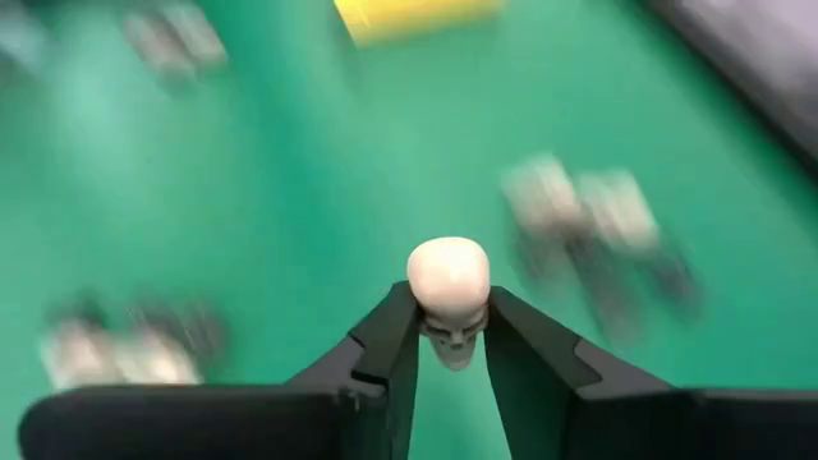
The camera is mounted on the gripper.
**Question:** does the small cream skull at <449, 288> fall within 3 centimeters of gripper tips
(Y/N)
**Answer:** Y

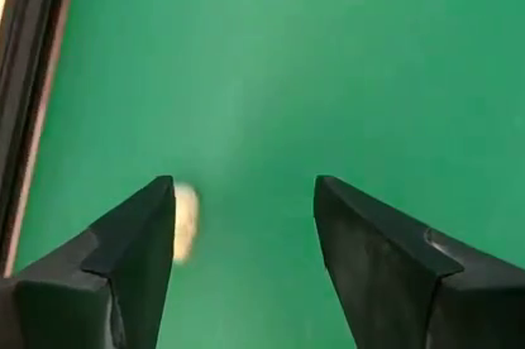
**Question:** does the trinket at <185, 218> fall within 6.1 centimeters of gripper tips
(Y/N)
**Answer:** N

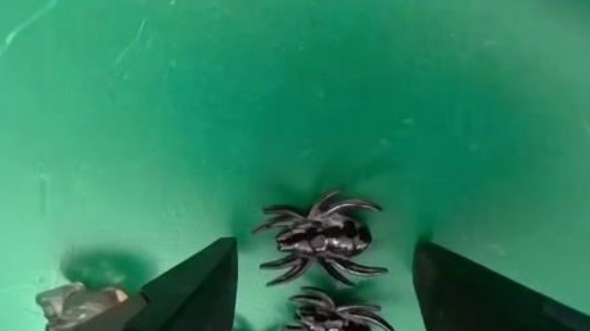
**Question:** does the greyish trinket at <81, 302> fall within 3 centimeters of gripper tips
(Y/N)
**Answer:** N

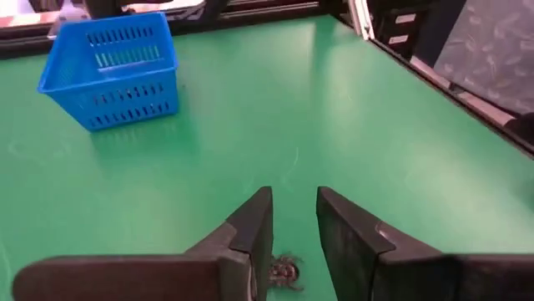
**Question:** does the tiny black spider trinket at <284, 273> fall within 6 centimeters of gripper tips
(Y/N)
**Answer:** N

